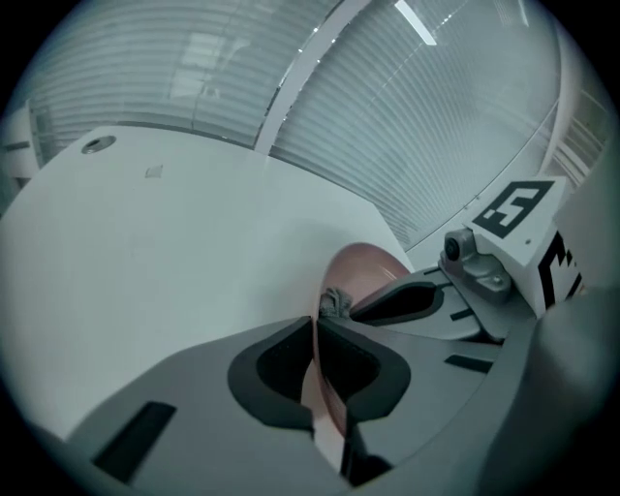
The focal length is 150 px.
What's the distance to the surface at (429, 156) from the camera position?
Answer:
Around 35.7 cm.
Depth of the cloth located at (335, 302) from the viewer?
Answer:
Roughly 12.0 cm.
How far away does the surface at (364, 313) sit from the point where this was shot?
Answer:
The surface at (364, 313) sits about 11.6 cm away.
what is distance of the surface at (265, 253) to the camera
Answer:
That's 15.4 cm.
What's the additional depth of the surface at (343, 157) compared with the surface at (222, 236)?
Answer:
It's 20.5 cm deeper.
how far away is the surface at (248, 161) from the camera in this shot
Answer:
22.8 cm, roughly.
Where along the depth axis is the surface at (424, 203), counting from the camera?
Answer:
It's roughly 55.8 cm from the lens.
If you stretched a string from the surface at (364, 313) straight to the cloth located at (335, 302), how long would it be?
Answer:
They're about 2.7 cm apart.
